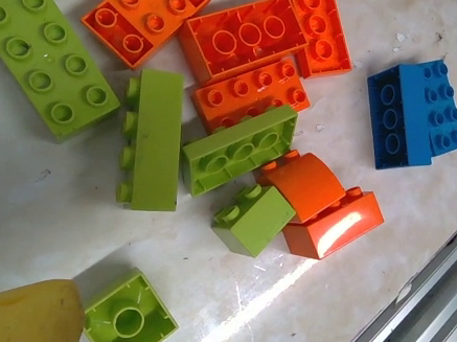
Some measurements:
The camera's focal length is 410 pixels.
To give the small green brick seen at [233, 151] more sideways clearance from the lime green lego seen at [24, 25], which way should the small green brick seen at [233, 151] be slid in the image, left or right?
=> right
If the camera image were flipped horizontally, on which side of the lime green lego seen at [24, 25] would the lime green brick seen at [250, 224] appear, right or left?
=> left
